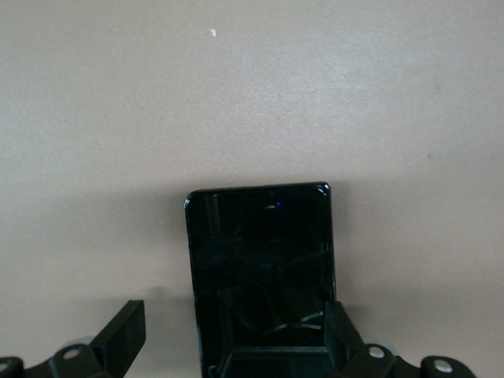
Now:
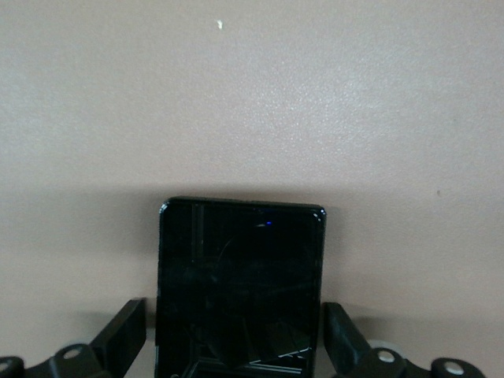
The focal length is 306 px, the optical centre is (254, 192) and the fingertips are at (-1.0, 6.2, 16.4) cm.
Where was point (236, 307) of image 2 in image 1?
[261, 280]
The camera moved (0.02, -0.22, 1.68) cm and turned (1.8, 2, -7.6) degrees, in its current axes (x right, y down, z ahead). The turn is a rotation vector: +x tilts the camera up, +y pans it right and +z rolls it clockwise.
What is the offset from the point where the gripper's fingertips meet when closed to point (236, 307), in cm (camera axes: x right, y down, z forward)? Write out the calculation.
In image 1: (261, 280)
Lens distortion: small
Corrected for the turn = (261, 280) rotated by (-1.8, -2, 7.6) degrees = (238, 290)
Parallax in y = 290 − 307 = -17 px
Pixels from centre = 290 − 192 = 98 px
Depth = (focal length × move down − pixels from centre × move ahead) / parallax = (306 × (-0.22) − 98 × 1.68) / (-17) = (-67.32 − 164.64) / (-17) = -231.96 / (-17) = 13.6 cm
Right of the camera = (x − centre x) × depth / focal length = (236 − 254) × 13.6 / 306 = -0.8 cm
Down from the camera = (y − centre y) × depth / focal length = (307 − 192) × 13.6 / 306 = 5.1 cm
From the fingertips = (right, down, depth) − fingertips = (-0.8, 5.1, 13.6) − (-1.0, 6.2, 16.4) = (0.2, -1.1, -2.8) cm
Between the fingers? maybe
